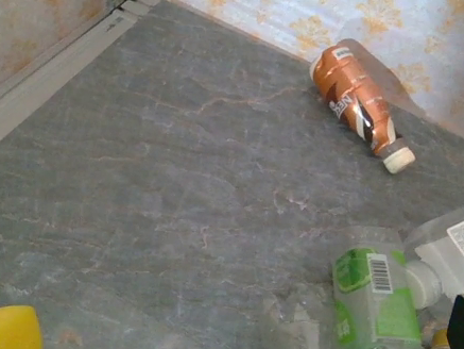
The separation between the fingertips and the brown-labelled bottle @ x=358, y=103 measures 0.421 m.
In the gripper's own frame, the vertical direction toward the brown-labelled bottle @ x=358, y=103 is down.
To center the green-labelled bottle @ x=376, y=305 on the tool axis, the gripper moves 0.104 m right and 0.170 m down.
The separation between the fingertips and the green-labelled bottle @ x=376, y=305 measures 0.266 m.
